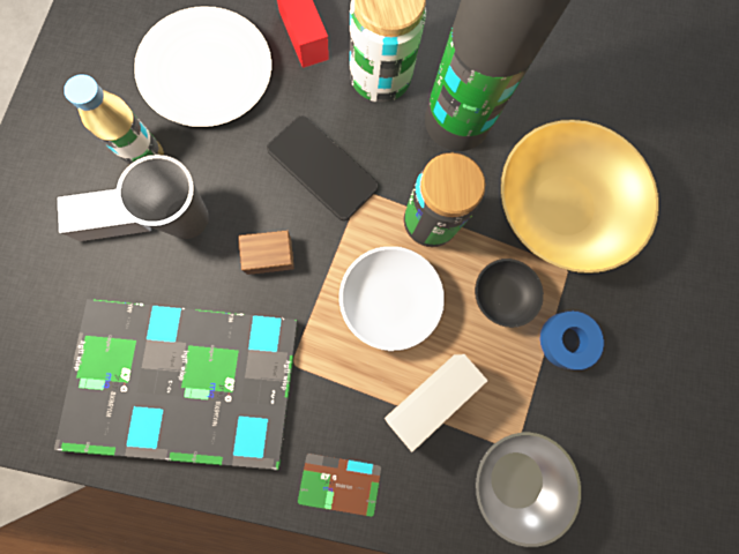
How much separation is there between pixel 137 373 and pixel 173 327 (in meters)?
0.06

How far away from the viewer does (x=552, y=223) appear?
0.57 meters

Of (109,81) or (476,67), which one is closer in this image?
(476,67)

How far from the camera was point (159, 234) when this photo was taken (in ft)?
1.79

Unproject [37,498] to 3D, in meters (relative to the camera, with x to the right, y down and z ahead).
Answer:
(-0.872, 0.581, 1.168)

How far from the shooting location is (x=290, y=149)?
566mm

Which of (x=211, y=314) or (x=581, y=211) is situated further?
(x=581, y=211)

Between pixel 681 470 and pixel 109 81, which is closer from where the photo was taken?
pixel 681 470

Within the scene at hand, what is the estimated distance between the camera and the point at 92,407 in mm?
490

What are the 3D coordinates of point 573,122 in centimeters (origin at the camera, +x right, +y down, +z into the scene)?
(25.3, -19.2, 55.3)

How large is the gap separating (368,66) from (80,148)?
37.6 cm

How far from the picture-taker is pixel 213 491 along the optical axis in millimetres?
494

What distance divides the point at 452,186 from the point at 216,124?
0.31m

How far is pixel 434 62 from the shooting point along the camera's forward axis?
60.9 centimetres

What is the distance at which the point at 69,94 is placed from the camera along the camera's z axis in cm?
42.6

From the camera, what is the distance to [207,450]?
48.8 centimetres

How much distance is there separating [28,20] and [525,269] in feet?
5.77

